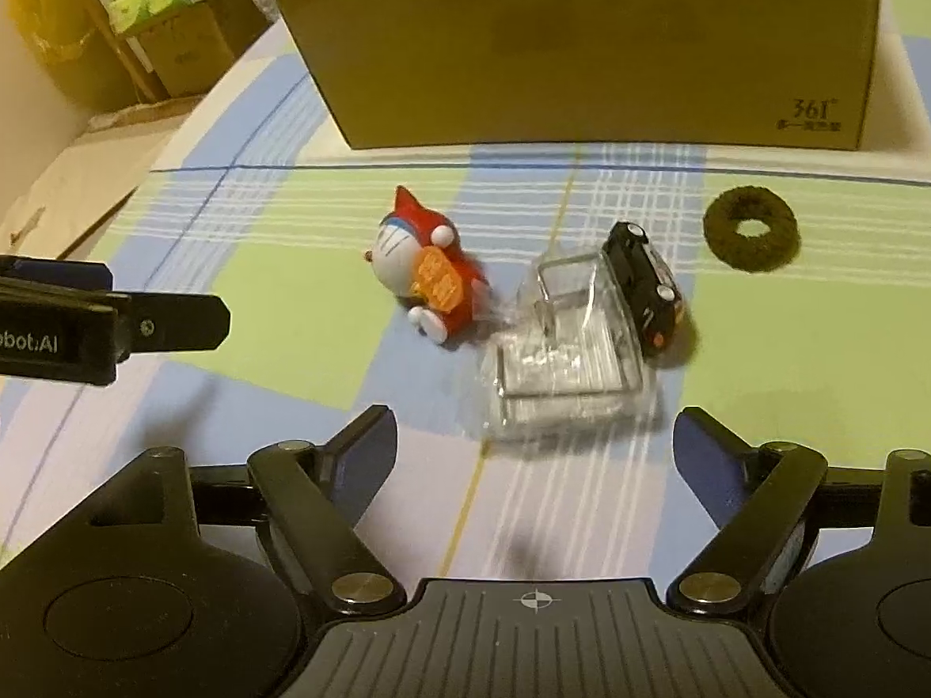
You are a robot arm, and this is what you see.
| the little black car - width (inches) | 0.9 |
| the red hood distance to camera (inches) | 10.3 |
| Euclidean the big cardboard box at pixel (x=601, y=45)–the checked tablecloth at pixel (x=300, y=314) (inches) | 8.6 |
